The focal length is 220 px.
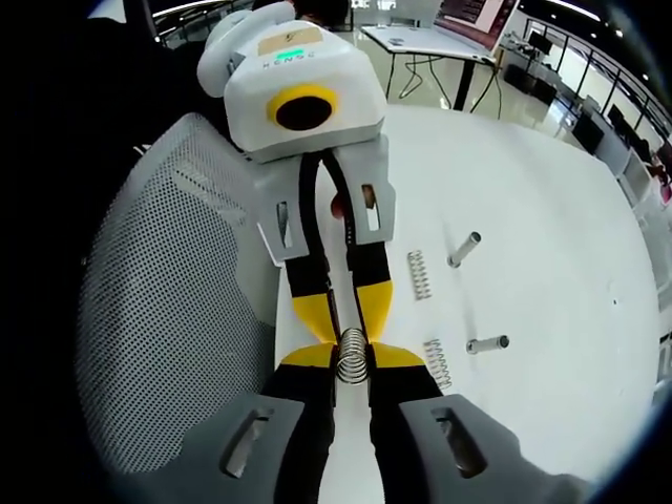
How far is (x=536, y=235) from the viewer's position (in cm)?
23.7

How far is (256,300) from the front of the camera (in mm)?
228

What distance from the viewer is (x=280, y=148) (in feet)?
0.325

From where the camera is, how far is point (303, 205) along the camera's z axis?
0.406 ft

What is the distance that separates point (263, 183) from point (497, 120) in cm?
57.0

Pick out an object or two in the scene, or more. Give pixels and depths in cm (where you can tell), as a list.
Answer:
- small steel spring (354, 356): 11.1 cm
- grey mesh chair (167, 316)

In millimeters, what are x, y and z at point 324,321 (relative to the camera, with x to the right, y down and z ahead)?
(-11, 42, 124)

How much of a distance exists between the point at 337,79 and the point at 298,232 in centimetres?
8.3

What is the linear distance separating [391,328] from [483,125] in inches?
18.41

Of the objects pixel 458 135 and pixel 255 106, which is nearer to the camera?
pixel 255 106

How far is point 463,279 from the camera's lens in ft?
0.718

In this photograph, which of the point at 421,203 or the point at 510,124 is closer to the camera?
the point at 421,203

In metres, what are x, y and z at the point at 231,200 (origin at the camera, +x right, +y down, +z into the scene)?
(-0.120, -0.052, 0.211)

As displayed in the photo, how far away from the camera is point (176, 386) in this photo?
0.113 meters

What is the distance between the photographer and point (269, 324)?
0.778 feet

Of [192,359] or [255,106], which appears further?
[192,359]

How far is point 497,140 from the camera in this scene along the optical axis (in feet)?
1.120

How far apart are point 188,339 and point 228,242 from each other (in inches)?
4.12
